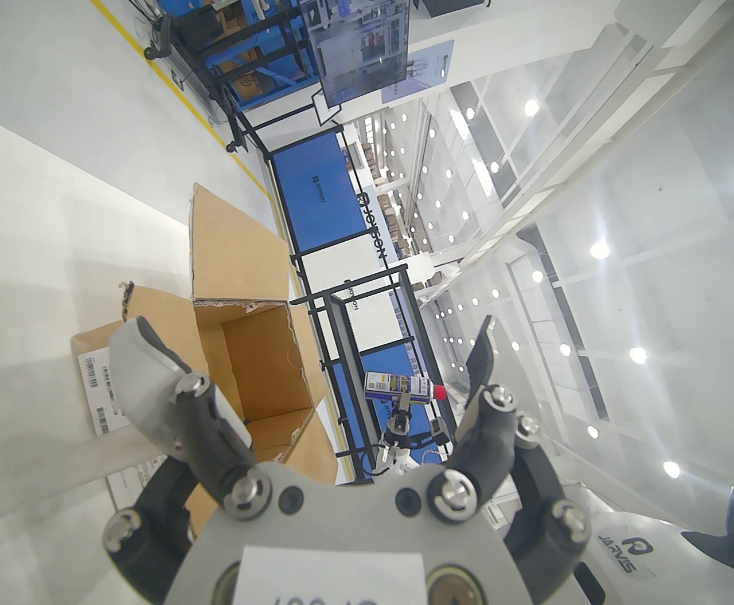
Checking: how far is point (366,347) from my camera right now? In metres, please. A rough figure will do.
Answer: 3.31 m
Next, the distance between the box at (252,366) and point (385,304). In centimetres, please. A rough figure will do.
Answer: 279 cm
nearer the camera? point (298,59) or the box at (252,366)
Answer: The box at (252,366)
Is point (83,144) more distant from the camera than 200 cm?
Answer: No
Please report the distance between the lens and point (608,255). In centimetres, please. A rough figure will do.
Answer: 377 cm
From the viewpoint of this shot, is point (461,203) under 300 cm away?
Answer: No
